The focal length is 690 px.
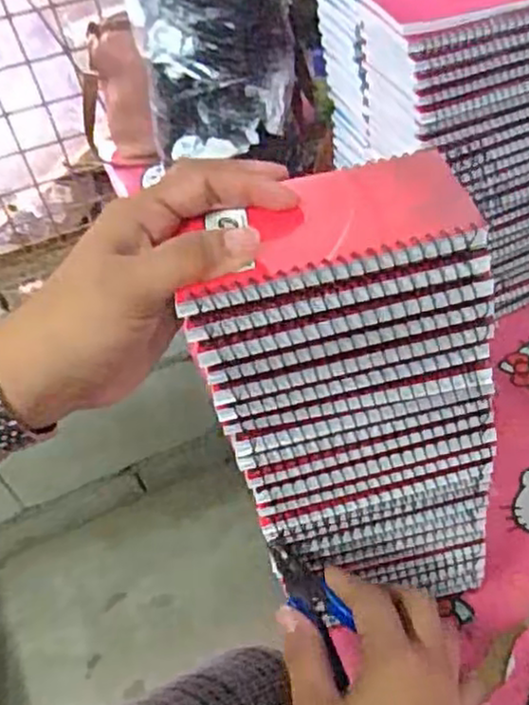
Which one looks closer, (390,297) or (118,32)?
(390,297)

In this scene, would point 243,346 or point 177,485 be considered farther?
point 177,485

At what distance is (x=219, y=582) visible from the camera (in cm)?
131.6

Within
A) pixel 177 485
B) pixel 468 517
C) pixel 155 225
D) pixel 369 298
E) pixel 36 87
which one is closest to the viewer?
pixel 369 298

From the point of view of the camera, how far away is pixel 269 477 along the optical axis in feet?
1.15

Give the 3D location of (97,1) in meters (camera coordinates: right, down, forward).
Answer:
(-0.213, -0.460, 1.020)

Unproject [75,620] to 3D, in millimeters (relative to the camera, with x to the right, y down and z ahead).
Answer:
(-349, 506, 1314)

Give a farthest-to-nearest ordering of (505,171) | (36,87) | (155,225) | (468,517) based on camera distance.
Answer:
(36,87) → (505,171) → (468,517) → (155,225)

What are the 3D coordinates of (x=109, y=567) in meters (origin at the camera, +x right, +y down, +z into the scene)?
(-0.299, 0.427, 1.379)

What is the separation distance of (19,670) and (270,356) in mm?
1186

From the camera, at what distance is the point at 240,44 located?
764 millimetres

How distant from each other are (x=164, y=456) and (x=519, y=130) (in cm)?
107.1

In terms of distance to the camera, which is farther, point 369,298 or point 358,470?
point 358,470

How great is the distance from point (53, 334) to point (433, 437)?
7.33 inches

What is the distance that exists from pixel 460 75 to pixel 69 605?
119.4cm

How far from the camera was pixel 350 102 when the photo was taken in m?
0.65

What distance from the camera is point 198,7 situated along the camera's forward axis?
0.75 meters

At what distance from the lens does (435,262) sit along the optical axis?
28.8 cm

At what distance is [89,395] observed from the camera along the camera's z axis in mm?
336

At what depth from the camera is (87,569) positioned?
1.38 meters

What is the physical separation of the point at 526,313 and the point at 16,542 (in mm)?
1121

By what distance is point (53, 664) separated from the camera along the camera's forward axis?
1259mm

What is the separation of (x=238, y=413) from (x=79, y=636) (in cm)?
113.9
